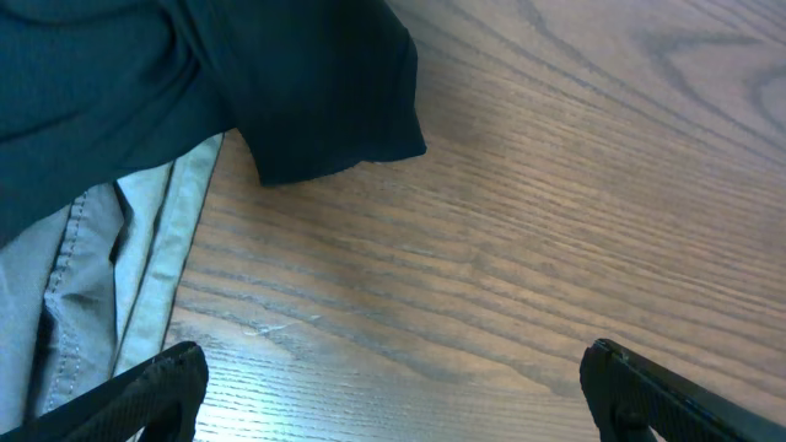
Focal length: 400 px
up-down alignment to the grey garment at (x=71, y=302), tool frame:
3.2 centimetres down
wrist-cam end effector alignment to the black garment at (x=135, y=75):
11.2 centimetres to the left / 5.4 centimetres up
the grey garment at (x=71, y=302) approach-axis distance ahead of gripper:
6.3 centimetres
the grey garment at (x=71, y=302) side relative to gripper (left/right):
Left
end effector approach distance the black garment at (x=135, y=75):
10.9 centimetres
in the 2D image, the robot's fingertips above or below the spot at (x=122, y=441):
Above
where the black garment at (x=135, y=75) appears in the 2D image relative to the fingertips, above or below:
Above
